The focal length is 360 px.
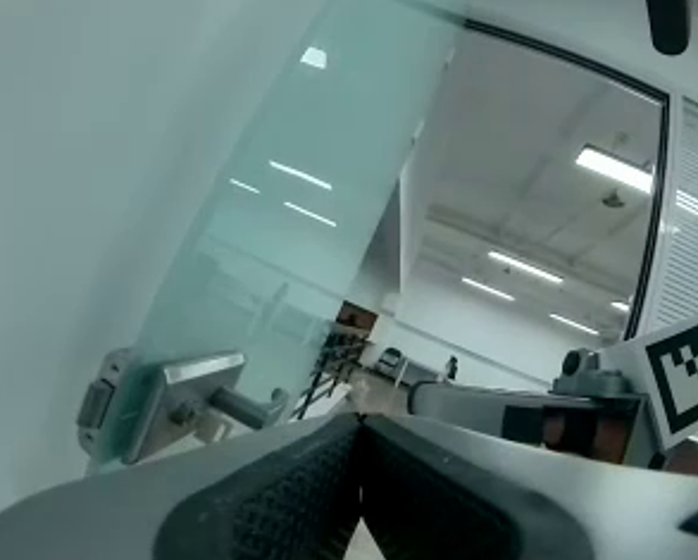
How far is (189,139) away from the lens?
36.0 centimetres

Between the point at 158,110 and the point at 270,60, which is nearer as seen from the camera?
the point at 158,110

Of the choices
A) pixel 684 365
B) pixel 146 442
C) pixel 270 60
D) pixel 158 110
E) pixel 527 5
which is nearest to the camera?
pixel 684 365

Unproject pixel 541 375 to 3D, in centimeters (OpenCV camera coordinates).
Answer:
(308.5, 158.5, 534.2)

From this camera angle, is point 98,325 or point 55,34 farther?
point 98,325

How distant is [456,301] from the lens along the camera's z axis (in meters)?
5.661

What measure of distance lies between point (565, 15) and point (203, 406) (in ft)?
5.514

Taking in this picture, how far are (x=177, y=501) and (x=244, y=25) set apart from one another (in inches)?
17.41

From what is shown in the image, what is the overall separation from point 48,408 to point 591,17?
1887 millimetres

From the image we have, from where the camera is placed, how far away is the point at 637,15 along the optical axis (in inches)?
39.70

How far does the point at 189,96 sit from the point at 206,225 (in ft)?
0.690

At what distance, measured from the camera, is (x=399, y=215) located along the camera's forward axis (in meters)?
3.288

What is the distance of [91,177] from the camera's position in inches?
10.70

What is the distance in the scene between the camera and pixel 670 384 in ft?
0.528

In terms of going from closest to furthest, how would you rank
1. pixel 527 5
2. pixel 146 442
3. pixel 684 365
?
pixel 684 365
pixel 146 442
pixel 527 5

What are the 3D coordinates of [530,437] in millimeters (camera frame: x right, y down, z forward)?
(101, 91, 185)

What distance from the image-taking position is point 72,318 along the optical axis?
1.027 ft

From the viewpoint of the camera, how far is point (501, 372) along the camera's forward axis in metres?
5.475

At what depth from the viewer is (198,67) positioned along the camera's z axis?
1.052ft

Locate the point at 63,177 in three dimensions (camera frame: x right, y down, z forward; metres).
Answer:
(-0.238, -0.080, 0.246)

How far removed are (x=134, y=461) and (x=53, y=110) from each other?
0.261m

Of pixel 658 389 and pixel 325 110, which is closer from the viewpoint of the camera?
pixel 658 389

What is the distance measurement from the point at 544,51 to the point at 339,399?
438.6 cm
